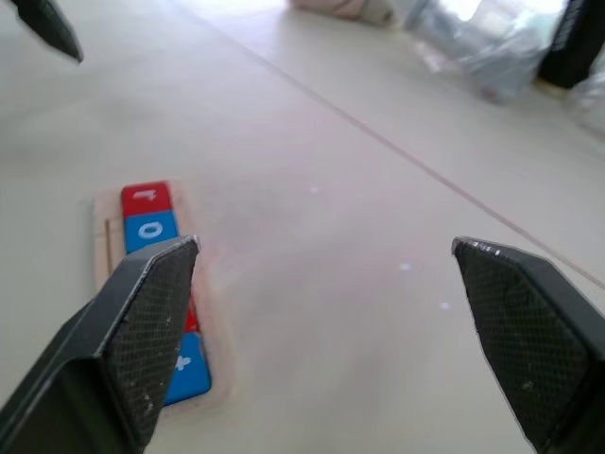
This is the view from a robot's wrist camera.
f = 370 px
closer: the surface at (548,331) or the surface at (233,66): the surface at (548,331)
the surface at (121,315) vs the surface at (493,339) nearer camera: the surface at (121,315)
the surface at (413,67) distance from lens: 469 mm
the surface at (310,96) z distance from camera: 390 mm
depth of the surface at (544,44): 427 mm
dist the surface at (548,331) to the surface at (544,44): 493 mm
